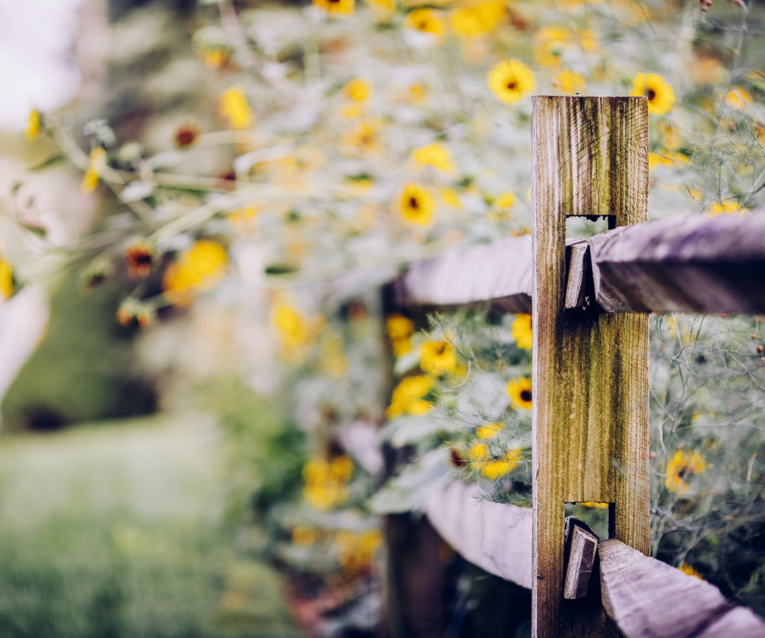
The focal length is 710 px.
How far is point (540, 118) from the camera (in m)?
0.906
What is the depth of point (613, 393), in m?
0.914
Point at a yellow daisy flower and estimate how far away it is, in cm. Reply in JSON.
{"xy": [494, 462], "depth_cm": 101.0}
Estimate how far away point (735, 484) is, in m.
1.132
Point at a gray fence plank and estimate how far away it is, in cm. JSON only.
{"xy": [484, 530], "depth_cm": 105.2}
